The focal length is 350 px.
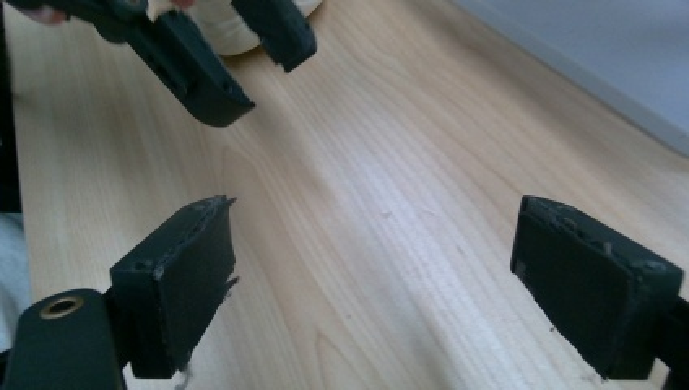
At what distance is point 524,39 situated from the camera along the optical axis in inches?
9.19

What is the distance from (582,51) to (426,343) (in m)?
0.201

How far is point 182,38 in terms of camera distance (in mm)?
115

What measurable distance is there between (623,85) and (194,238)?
24.0 cm

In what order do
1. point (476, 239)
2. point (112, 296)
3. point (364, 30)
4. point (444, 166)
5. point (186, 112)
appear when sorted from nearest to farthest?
point (112, 296) < point (476, 239) < point (444, 166) < point (186, 112) < point (364, 30)

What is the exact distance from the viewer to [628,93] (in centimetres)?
19.7

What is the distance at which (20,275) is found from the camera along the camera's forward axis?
20.0 centimetres

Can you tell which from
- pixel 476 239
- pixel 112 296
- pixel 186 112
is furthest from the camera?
pixel 186 112

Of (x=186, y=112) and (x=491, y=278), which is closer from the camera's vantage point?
(x=491, y=278)

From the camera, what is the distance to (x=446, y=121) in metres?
0.215

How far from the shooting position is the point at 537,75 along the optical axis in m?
0.226

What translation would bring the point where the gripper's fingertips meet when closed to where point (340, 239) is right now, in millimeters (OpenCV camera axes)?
(-10, 15, 73)

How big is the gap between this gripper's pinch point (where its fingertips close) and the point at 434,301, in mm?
75

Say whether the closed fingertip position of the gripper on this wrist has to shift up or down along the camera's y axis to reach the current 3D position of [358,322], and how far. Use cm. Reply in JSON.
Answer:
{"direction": "down", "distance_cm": 5.1}

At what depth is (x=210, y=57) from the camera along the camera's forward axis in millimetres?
119

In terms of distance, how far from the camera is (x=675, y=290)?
0.197 ft

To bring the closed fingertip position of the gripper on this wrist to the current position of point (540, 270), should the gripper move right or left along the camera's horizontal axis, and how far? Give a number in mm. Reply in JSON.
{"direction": "right", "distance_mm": 38}

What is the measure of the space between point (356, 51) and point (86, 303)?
23.3cm

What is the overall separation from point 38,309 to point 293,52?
0.450 feet

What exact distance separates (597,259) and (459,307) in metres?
0.104

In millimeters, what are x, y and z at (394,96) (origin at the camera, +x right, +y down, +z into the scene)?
(33, -65, 229)

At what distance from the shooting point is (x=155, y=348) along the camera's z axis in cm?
6.6

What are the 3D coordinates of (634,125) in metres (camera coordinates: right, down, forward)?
(0.167, -0.040, 0.200)

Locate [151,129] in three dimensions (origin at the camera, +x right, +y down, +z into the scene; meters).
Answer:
(-0.129, -0.045, 0.237)

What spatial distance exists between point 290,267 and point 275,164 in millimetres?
65

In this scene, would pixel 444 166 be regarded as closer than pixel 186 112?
Yes

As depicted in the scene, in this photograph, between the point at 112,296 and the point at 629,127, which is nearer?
the point at 112,296
